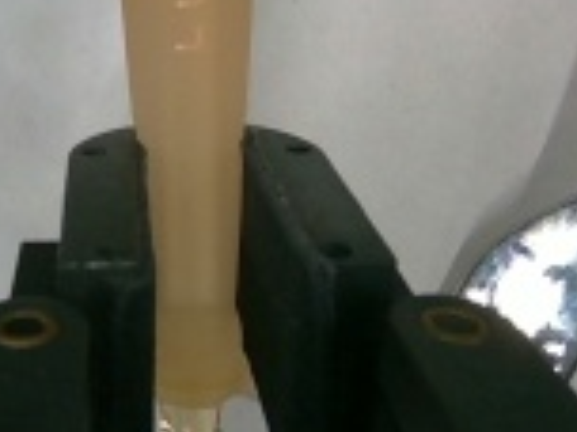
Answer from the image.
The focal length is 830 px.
Depth to the tan spoon at <187, 43>, please. Report lengths in centimeters. Just the number.
8.3
Find the distance between the tan spoon at <187, 43> and point <370, 149>. Report lengths in centimeters. Just the number.
7.2
In terms of distance to the camera, which is greater: point <370, 149> or point <180, 172>?
point <370, 149>
whats closer to the camera point <392, 373> or point <252, 426>
point <392, 373>
how far is point <419, 214> from point <275, 9> in real life
Report lengths in centimeters. Just the number.
4.4
Taking depth into account, what's the distance between point <252, 426> and point <51, 54> in centimeters? Just the number.
7.1
